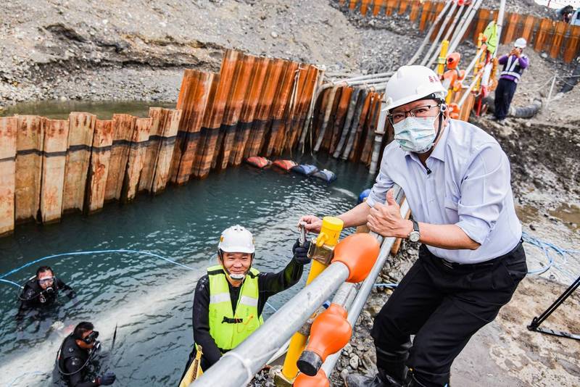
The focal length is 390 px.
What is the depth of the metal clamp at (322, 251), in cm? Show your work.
Edge pixels: (309, 247), (333, 256)
True size ≈ 13.4 cm
Apparent size = √((333 − 309)² + (256 − 247)²) = 26 px
Depth = focal length × true size ÷ apparent size = 390 × 13.4 ÷ 26 = 201.0 cm
